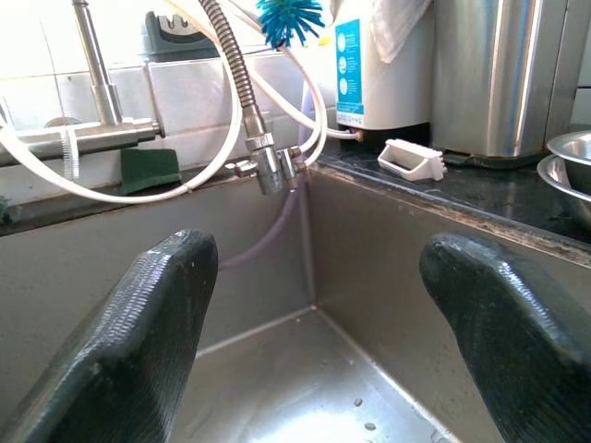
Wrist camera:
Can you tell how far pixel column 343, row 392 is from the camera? approximately 40.2cm
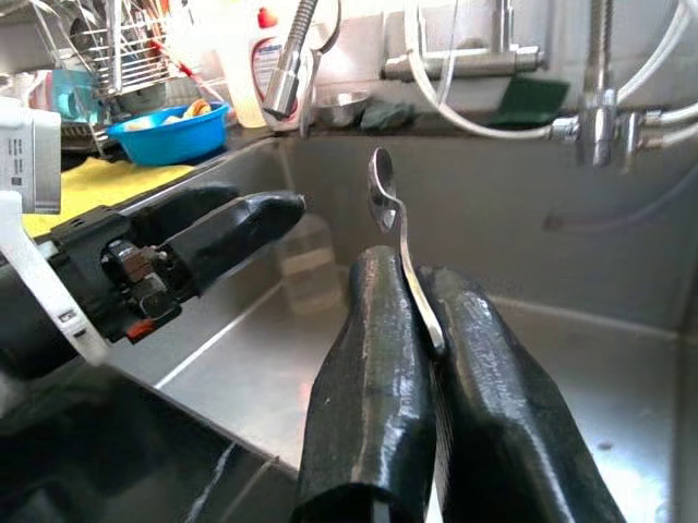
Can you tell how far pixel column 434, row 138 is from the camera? approximately 49.4cm
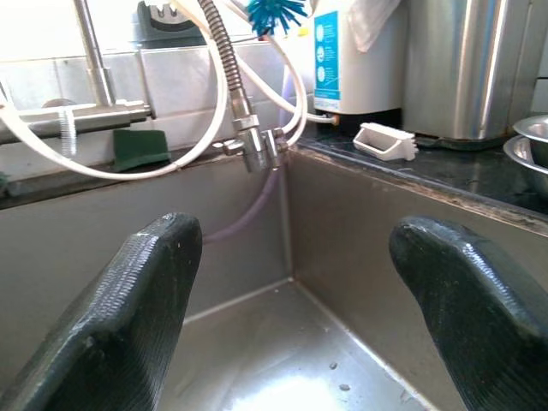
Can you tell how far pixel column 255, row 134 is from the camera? approximately 30.9cm
